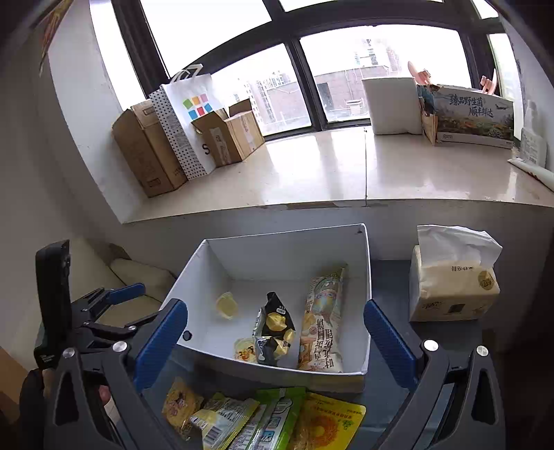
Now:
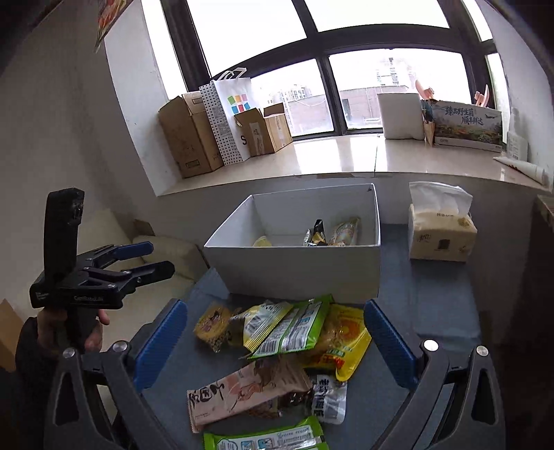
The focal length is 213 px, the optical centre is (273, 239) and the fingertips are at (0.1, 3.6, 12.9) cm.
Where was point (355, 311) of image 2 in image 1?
[335, 404]
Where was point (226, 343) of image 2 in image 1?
[194, 435]
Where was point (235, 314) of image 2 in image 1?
[197, 406]
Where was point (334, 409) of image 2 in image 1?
out of view
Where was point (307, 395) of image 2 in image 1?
out of view
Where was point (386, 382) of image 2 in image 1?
out of view
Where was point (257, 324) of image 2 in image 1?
[216, 434]
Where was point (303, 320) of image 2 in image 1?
[267, 433]
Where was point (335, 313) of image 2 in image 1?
[310, 405]
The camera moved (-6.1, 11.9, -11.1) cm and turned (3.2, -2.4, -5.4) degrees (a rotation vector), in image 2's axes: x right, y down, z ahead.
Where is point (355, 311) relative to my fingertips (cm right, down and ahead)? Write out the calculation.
Match in image 1: (335, 404)
Lens distortion: too large to triangulate
Depth ≈ 30.1 cm
Right of the camera ≈ 12.8 cm
Down from the camera ≈ 11.2 cm
Offset = (right, down, depth) - fingertips = (12.8, 11.2, 30.1) - (0.1, 3.6, 12.9) = (12.7, 7.6, 17.2) cm
Would the fingertips close on that exact spot? no
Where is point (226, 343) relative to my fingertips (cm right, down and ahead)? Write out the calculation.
Match in image 1: (194, 435)
Lens distortion: too large to triangulate
Depth ≈ 32.2 cm
Right of the camera ≈ -7.8 cm
Down from the camera ≈ 17.5 cm
Offset = (right, down, depth) - fingertips = (-7.8, 17.5, 32.2) - (0.1, 3.6, 12.9) = (-7.9, 13.9, 19.3) cm
Would the fingertips close on that exact spot? no
